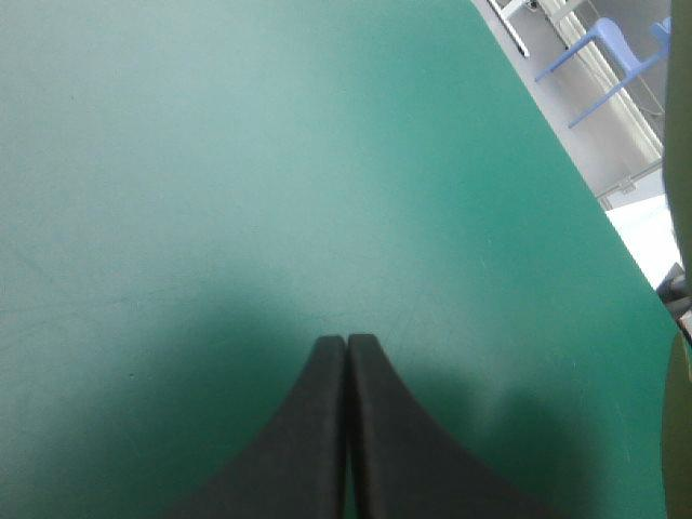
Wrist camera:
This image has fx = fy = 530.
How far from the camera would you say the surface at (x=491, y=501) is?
62 mm
